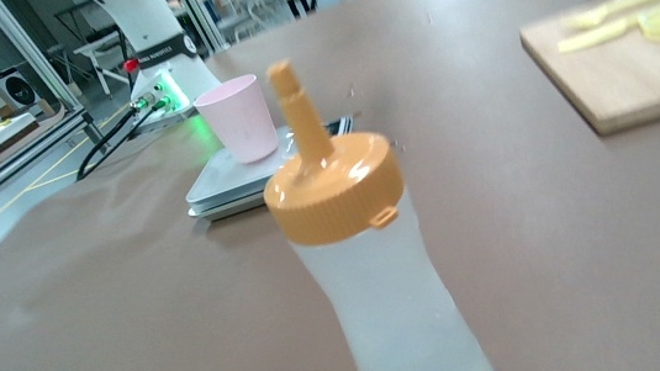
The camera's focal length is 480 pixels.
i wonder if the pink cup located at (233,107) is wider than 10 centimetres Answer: no
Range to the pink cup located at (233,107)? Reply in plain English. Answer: The pink cup located at (233,107) has a depth from the camera of 51.4 centimetres.
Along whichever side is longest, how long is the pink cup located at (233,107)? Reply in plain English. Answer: Taking its longest dimension, the pink cup located at (233,107) measures about 9.9 centimetres.
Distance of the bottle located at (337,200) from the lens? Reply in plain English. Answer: Measured from the camera, the bottle located at (337,200) is 16.0 centimetres away.
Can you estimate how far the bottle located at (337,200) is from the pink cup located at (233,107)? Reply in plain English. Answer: A straight line from the pink cup located at (233,107) to the bottle located at (337,200) would be 40.5 centimetres long.
